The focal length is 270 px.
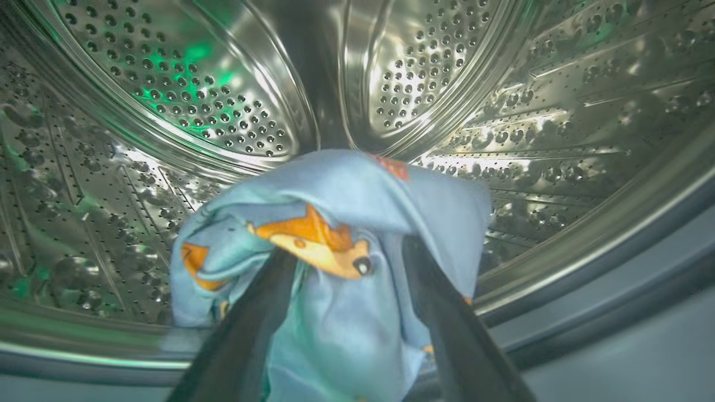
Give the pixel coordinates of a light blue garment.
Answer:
(335, 185)

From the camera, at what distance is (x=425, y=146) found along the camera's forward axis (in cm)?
31.4

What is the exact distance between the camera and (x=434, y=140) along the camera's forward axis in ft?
1.017

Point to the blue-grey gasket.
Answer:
(615, 302)
